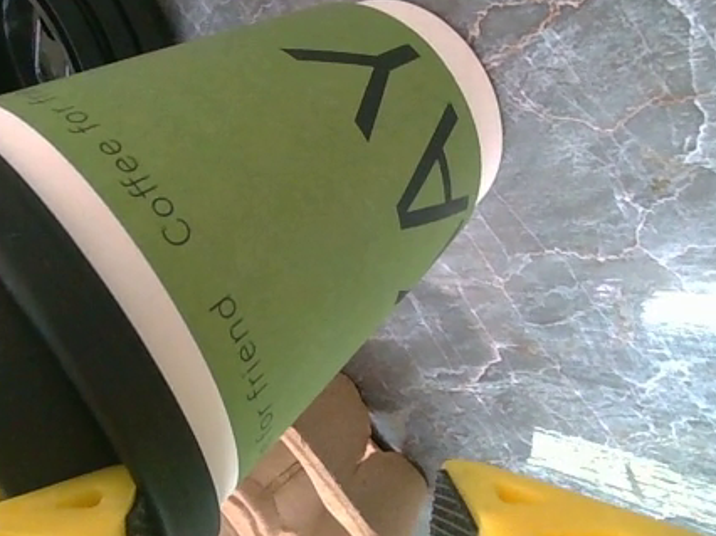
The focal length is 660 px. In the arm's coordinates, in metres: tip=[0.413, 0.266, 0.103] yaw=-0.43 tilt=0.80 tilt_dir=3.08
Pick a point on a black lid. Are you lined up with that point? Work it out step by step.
Black lid: at (37, 4)
Going straight down, the gripper lands at: (597, 204)
Offset right in the picture ≈ -0.156 m
Offset up in the picture ≈ 0.016 m
Picture right, in the arm's axes = (cos(yaw), sin(yaw)) = (cos(-0.43), sin(-0.43)) = (0.909, -0.417)
Picture up, in the arm's axes = (-sin(yaw), cos(yaw)) = (0.417, 0.909)
Move = offset right · picture right + offset up · picture up = -0.156 · (0.909, -0.417) + 0.016 · (0.417, 0.909) = (-0.135, 0.080) m
New position = tip + move = (0.413, 0.266) + (-0.135, 0.080) = (0.278, 0.346) m
Length of the move = √((-0.135)² + 0.080²) = 0.157 m
Lined up (within 0.02 m)? 0.157 ≥ 0.02, so no
